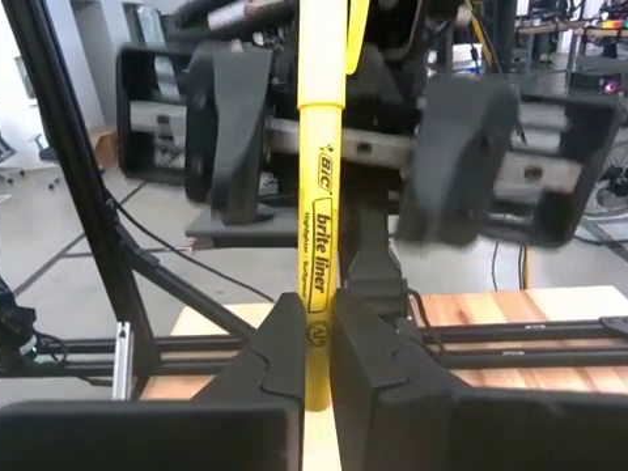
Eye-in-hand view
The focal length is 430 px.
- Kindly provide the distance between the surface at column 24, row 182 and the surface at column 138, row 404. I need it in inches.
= 231
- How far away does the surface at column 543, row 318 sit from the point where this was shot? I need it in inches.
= 28
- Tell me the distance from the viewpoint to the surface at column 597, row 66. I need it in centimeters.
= 462
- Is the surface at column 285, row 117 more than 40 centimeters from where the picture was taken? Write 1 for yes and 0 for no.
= 0
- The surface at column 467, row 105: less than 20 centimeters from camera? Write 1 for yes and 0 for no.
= 1
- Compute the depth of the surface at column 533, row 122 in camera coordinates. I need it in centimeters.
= 17
